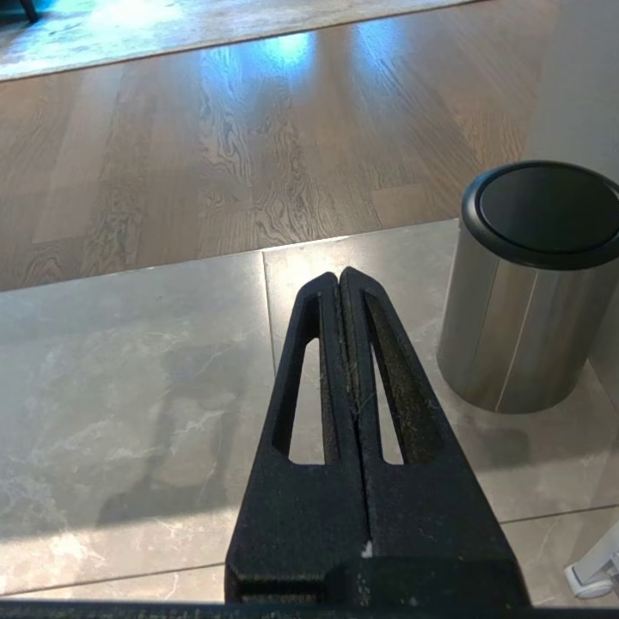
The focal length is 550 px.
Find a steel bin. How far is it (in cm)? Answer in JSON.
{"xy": [538, 292], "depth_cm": 63.0}
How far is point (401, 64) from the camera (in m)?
1.472
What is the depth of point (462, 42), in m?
1.516
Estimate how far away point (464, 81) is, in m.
1.386
